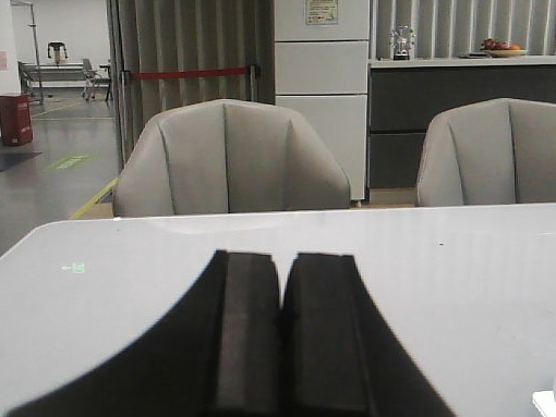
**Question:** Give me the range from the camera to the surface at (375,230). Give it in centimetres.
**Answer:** 82.4 cm

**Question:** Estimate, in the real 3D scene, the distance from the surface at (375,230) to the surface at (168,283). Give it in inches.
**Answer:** 13.1 in

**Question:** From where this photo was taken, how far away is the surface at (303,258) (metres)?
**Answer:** 0.113 m

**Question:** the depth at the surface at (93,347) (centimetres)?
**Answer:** 52.3 cm

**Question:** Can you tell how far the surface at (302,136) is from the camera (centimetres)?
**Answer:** 116.7 cm

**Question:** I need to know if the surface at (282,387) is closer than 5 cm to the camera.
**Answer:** no

